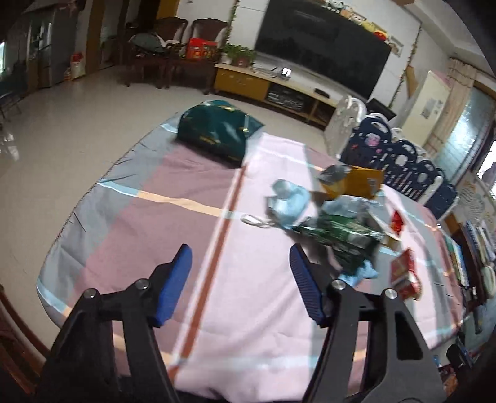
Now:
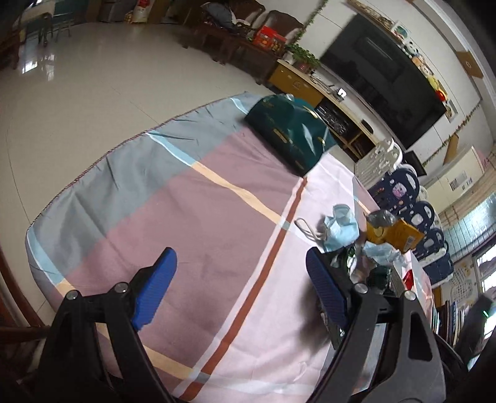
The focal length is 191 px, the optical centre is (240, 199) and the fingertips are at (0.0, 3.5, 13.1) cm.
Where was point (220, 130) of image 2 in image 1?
[155, 157]
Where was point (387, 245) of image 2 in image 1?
[344, 196]
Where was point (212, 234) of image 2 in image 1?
[161, 242]
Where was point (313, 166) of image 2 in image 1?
[244, 153]
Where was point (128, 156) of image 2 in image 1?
[88, 205]
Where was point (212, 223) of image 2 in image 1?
[160, 234]
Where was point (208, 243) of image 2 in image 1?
[160, 250]
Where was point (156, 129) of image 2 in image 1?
[104, 177]
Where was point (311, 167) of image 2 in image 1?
[243, 155]
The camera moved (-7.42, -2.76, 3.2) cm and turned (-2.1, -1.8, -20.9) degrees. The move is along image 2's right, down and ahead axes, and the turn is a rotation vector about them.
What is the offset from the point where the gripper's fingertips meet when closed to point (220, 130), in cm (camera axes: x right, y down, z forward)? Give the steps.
Match in image 1: (155, 157)
Lens distortion: too large to triangulate
Estimated depth ≈ 28.8 cm
Right of the camera ≈ -3.1 cm
Down from the camera ≈ -10.9 cm
Offset = (right, down, depth) − fingertips = (-3.1, -10.9, 28.8) − (0.0, 3.5, 13.1) = (-3.1, -14.4, 15.7) cm
Between the fingers? no
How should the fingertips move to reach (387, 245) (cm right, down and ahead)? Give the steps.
Match in image 1: (344, 196)
Lens distortion: too large to triangulate
Estimated depth ≈ 22.8 cm
Right of the camera ≈ 23.4 cm
Down from the camera ≈ 7.3 cm
Offset = (right, down, depth) − fingertips = (23.4, 7.3, 22.8) − (0.0, 3.5, 13.1) = (23.4, 3.8, 9.7) cm
Between the fingers? no
